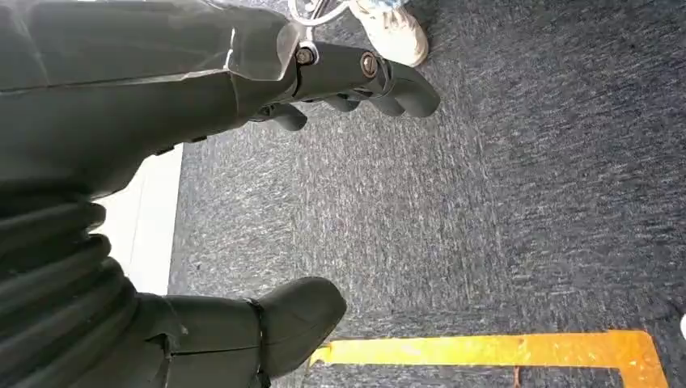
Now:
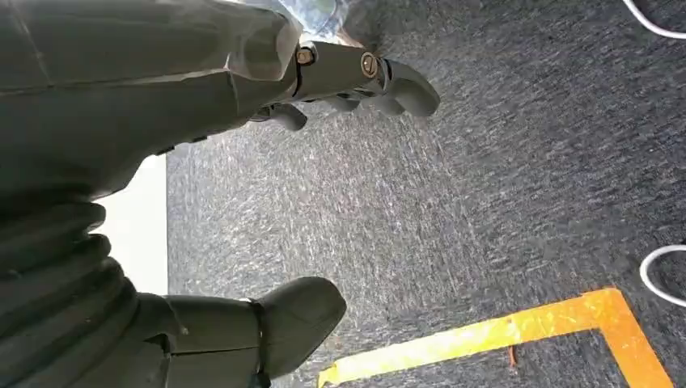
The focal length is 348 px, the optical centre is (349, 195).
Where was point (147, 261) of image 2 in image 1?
[156, 205]
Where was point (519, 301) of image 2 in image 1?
[536, 323]
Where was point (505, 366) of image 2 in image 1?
[507, 385]
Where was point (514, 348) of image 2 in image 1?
[520, 369]
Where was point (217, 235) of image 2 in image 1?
[229, 192]
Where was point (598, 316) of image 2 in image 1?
[620, 357]
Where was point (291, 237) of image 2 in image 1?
[306, 209]
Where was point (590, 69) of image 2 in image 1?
[673, 89]
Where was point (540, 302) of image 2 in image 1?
[559, 329]
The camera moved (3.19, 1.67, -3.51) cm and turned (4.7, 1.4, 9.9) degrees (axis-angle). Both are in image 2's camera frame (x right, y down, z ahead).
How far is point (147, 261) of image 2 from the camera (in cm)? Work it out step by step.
Same point in image 1: (156, 205)
Lens distortion: small
Without the rotation = (156, 205) rotated by (-4.7, -1.4, -9.9) degrees = (150, 269)
Shift in y = 269 - 261 = 8 px, too small to triangulate
Estimated depth ≈ 112.9 cm
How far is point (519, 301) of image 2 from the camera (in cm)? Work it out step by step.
Same point in image 1: (536, 323)
Lens distortion: small
Without the rotation = (536, 323) rotated by (-4.7, -1.4, -9.9) degrees = (553, 320)
Shift in x = 553 - 519 = 34 px
Pixels from centre = 553 - 349 = 204 px
Depth = (focal length × move right - pixels from centre × move ahead) / shift = (348 × 3.19 - 204 × (-3.51)) / 34 = (1110.12 - (-716.04)) / 34 = 1826.16 / 34 = 53.7 cm
